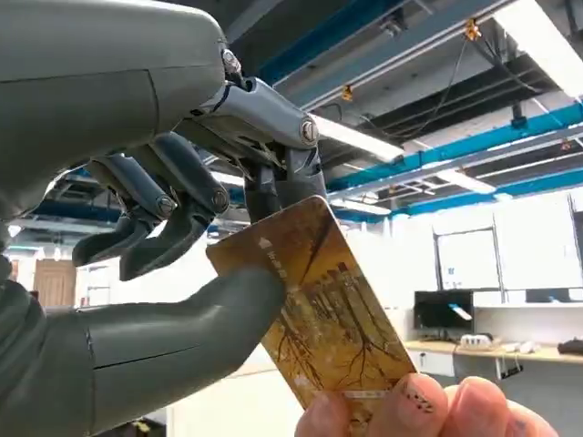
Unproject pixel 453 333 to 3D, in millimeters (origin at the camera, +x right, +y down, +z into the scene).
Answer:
(1089, 778, 2682)

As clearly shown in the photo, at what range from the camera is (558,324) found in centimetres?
228.8

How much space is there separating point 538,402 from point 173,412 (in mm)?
2397

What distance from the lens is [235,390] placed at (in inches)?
16.90

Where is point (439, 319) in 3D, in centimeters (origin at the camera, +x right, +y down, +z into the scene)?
(103.5, 70.6, 278.7)

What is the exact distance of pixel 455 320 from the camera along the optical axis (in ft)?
8.805

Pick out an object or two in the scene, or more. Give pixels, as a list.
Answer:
- gold card (322, 309)

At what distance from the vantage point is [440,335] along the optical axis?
2.753 meters

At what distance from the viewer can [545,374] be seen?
2129 mm

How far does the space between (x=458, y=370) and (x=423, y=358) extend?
22.6 cm

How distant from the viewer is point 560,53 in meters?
2.752

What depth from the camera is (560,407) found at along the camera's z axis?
206.1cm

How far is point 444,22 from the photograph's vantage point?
7.881 ft
